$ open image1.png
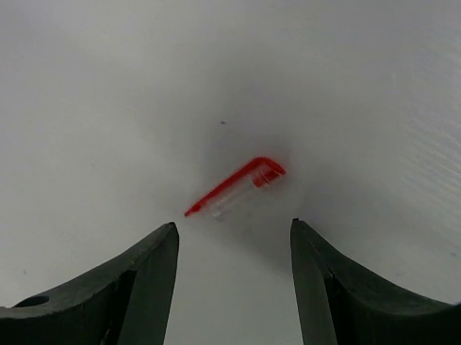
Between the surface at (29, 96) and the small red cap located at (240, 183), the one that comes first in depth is the small red cap located at (240, 183).
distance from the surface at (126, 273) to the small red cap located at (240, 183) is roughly eight centimetres
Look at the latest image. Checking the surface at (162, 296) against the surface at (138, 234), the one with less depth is the surface at (162, 296).
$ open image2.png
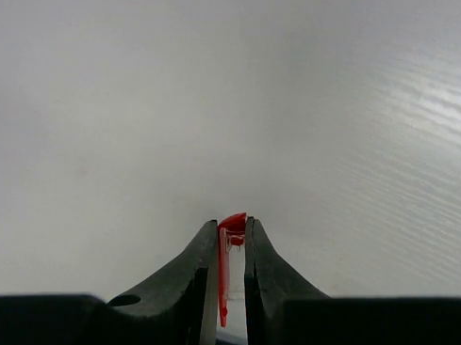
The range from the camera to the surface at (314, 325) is three centimetres.
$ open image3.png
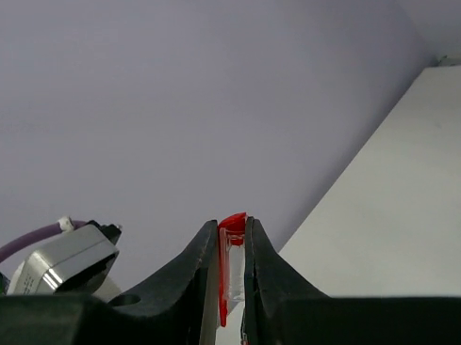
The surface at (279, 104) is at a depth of sixty-four centimetres.
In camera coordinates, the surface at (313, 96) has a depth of sixty-six centimetres.
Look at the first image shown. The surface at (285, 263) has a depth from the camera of sixteen centimetres.
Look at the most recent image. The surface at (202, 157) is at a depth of sixty-two centimetres.
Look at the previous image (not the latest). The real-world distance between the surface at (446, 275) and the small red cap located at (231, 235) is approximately twelve centimetres.
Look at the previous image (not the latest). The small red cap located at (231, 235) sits fifteen centimetres from the camera.
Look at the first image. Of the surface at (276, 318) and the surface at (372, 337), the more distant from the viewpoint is the surface at (276, 318).
